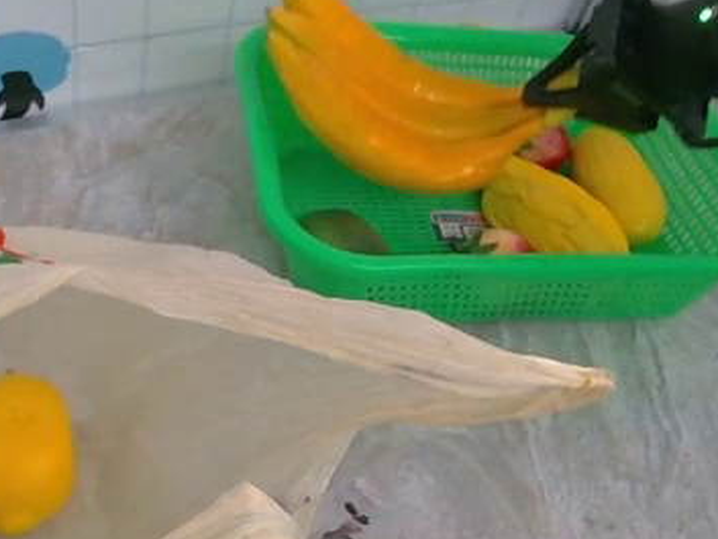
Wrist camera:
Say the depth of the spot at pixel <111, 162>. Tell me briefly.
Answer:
The spot at pixel <111, 162> appears at a camera distance of 61.2cm.
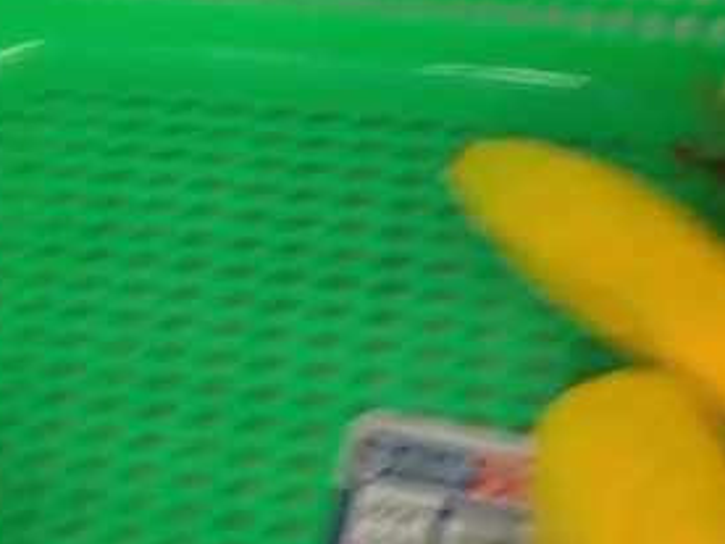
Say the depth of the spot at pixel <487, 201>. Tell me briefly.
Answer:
The spot at pixel <487, 201> appears at a camera distance of 20.6cm.
